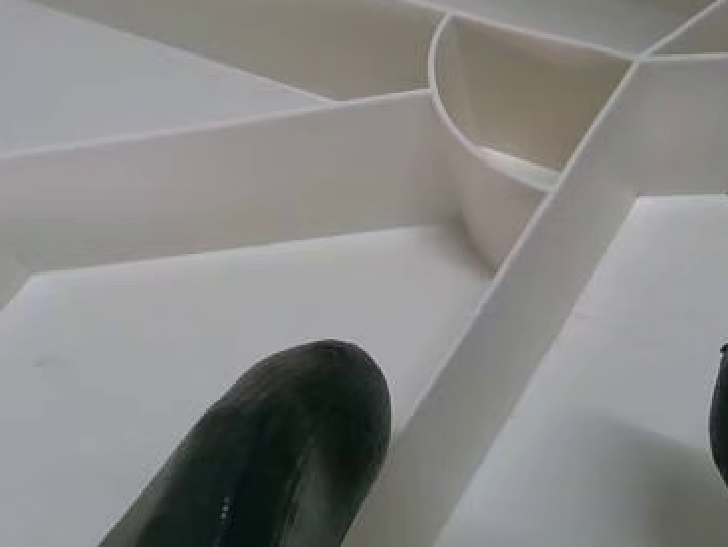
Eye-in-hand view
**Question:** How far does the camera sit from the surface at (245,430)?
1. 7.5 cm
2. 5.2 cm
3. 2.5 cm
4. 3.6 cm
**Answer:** 1.

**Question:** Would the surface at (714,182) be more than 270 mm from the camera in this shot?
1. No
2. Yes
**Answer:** 1.

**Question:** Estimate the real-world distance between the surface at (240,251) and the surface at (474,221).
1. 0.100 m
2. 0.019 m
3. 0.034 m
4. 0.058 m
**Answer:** 4.

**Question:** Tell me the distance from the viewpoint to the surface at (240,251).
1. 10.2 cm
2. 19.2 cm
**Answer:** 2.

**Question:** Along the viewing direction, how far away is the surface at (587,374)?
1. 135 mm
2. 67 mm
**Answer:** 1.

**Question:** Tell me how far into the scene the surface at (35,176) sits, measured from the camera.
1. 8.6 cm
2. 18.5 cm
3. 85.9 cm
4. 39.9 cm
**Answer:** 2.

